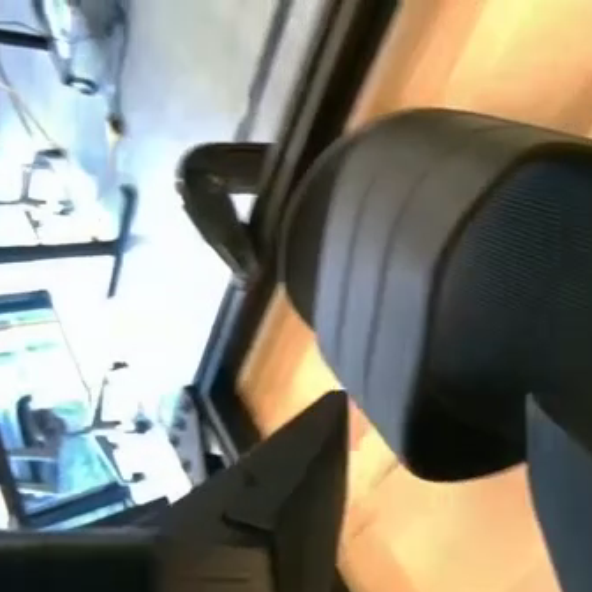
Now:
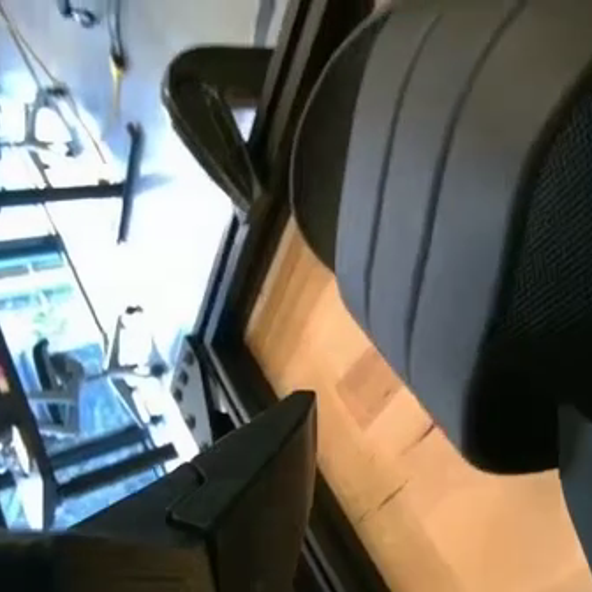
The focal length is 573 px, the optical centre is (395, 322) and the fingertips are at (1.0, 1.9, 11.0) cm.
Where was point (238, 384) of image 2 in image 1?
[230, 429]
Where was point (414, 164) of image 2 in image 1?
[368, 257]
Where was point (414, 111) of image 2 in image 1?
[369, 222]
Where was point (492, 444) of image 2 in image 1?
[431, 460]
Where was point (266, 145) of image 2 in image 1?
[262, 225]
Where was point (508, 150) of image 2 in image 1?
[425, 252]
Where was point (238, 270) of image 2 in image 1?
[234, 328]
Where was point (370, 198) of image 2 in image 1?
[340, 275]
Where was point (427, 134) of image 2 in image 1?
[375, 240]
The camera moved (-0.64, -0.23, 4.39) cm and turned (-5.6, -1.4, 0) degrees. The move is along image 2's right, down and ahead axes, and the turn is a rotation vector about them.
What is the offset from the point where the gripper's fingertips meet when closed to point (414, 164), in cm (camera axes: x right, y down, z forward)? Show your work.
Match in image 1: (368, 257)
Lens distortion: small
Corrected for the turn = (368, 257) rotated by (5.6, 1.4, 0) degrees = (382, 200)
Disparity in y = 200 - 164 = 36 px
Pixels from centre = 200 - 322 = -122 px
Depth = (focal length · move down - pixels from centre · move ahead) / disparity = (573 · (-0.23) - (-122) · 4.39) / 36 = (-131.79 - (-535.58)) / 36 = 403.79 / 36 = 11.2 cm
Right of the camera = (x - centre x) · depth / focal length = (414 - 395) · 11.2 / 573 = 0.4 cm
Down from the camera = (y - centre y) · depth / focal length = (164 - 322) · 11.2 / 573 = -3.1 cm
Offset = (right, down, depth) - fingertips = (0.4, -3.1, 11.2) - (1.0, 1.9, 11.0) = (-0.6, -5.0, 0.2) cm
If I closed now, would that point be between the fingertips? no
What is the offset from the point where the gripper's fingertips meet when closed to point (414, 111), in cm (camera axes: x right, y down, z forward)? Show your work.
Match in image 1: (369, 222)
Lens distortion: small
Corrected for the turn = (369, 222) rotated by (5.6, 1.4, 0) degrees = (383, 163)
Disparity in y = 163 - 111 = 52 px
Pixels from centre = 163 - 322 = -159 px
Depth = (focal length · move down - pixels from centre · move ahead) / disparity = (573 · (-0.23) - (-159) · 4.39) / 52 = (-131.79 - (-698.01)) / 52 = 566.22 / 52 = 10.9 cm
Right of the camera = (x - centre x) · depth / focal length = (414 - 395) · 10.9 / 573 = 0.4 cm
Down from the camera = (y - centre y) · depth / focal length = (111 - 322) · 10.9 / 573 = -4.0 cm
Offset = (right, down, depth) - fingertips = (0.4, -4.0, 10.9) - (1.0, 1.9, 11.0) = (-0.6, -5.9, -0.1) cm
If I closed now, would that point be between the fingertips? no
